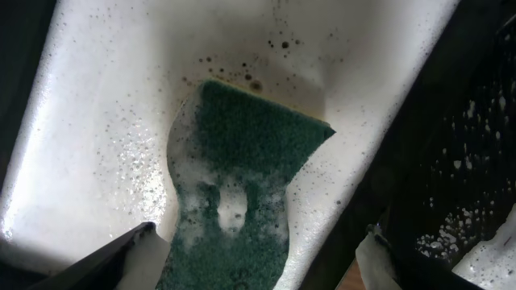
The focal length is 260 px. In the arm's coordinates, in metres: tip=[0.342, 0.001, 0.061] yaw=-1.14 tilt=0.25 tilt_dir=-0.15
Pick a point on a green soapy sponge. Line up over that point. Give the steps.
Green soapy sponge: pixel (241, 161)
Going straight down, the gripper lands at: (247, 193)
Offset right in the picture ≈ -0.003 m
Offset up in the picture ≈ 0.017 m
Picture right, in the arm's axes = (cos(yaw), sin(yaw)) = (cos(-1.14), sin(-1.14)) = (0.418, -0.909)
Picture up, in the arm's axes = (-sin(yaw), cos(yaw)) = (0.909, 0.418)
Move = offset right × picture right + offset up × picture up = -0.003 × (0.418, -0.909) + 0.017 × (0.909, 0.418) = (0.014, 0.010) m
New position = tip + move = (0.342, 0.001) + (0.014, 0.010) = (0.356, 0.011) m
Length of the move = √(0.014² + 0.010²) = 0.017 m
Lined up to begin with (within 0.02 m)? 0.017 < 0.02, so yes
